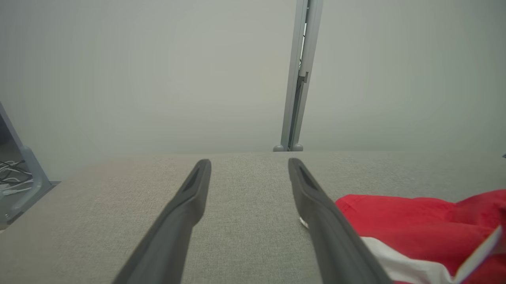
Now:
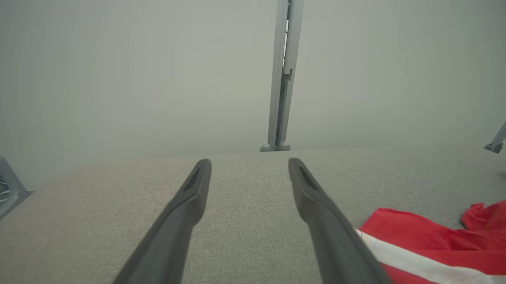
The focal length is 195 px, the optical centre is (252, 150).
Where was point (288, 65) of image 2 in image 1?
[304, 68]
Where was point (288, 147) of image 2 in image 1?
[301, 148]
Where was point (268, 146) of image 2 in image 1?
[281, 146]
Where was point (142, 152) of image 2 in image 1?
[160, 148]
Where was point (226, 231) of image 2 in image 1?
[246, 223]
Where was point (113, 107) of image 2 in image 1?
[134, 104]
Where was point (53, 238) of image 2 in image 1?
[86, 222]
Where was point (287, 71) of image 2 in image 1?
[303, 73]
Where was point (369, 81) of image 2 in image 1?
[385, 86]
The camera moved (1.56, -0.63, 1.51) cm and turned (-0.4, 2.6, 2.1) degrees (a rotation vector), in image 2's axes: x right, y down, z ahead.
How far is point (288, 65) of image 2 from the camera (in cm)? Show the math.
Same point in image 1: (304, 68)
Lens distortion: small
With the camera's turn undone = (304, 68) rotated by (0.4, -2.6, -2.1) degrees = (292, 66)
Disparity in x = 292 − 288 = 4 px, too small to triangulate
Estimated depth ≈ 61.4 cm
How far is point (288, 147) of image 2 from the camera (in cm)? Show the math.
Same point in image 1: (301, 148)
Lens distortion: small
With the camera's turn undone = (301, 148) rotated by (0.4, -2.6, -2.1) degrees = (292, 145)
Disparity in x = 292 − 288 = 4 px, too small to triangulate
Estimated depth ≈ 75.5 cm
